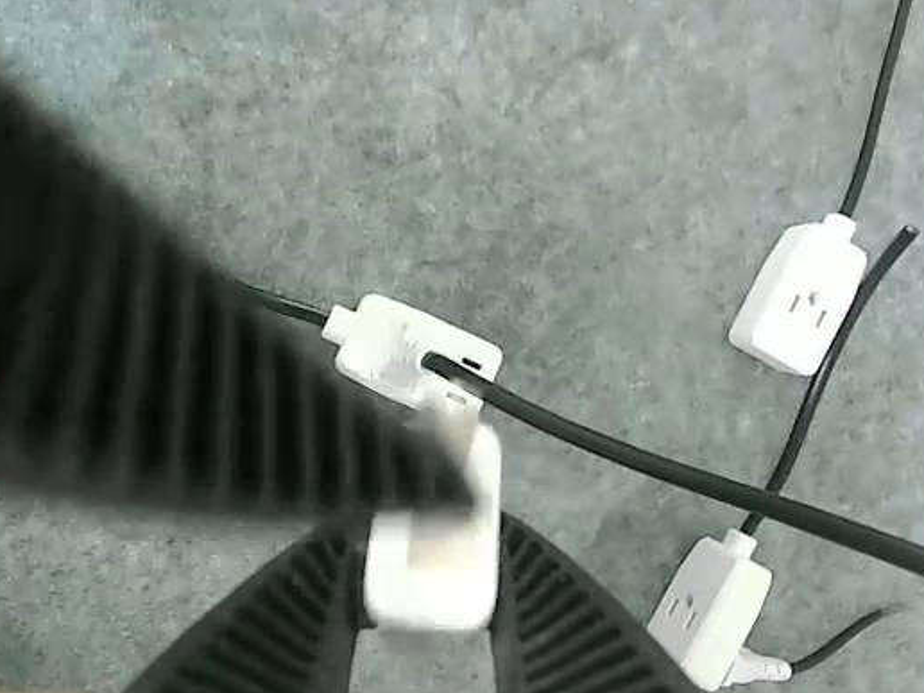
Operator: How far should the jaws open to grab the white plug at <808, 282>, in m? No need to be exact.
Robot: Approx. 0.03 meters
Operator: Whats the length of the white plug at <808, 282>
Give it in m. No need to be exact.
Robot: Approx. 0.06 meters
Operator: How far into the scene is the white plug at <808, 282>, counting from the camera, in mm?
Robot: Approx. 289 millimeters
